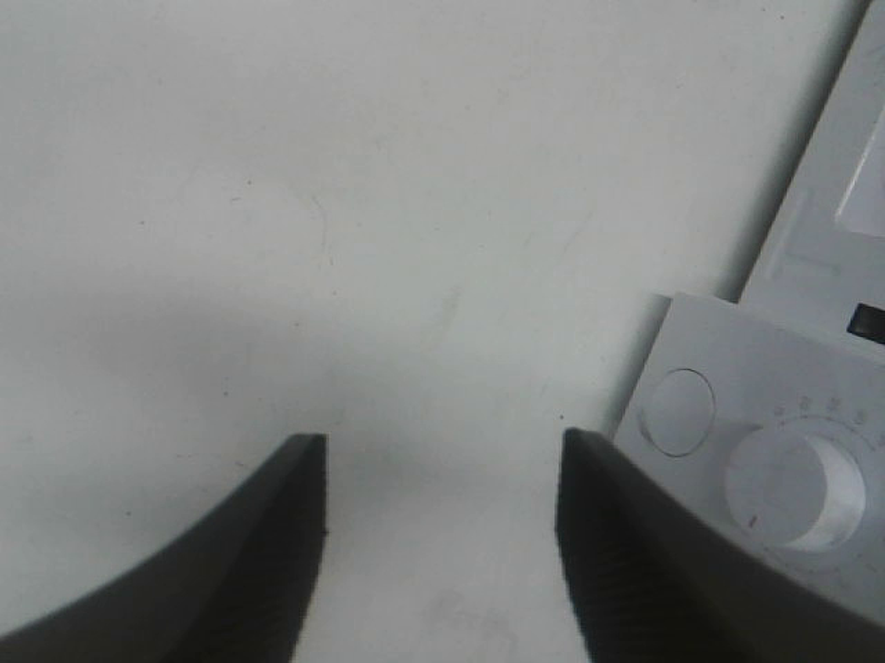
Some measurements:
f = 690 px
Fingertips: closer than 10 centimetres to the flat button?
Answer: No
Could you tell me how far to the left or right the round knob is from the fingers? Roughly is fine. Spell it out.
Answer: Eleven centimetres right
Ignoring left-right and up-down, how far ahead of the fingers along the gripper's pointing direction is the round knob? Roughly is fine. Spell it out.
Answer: Eight centimetres
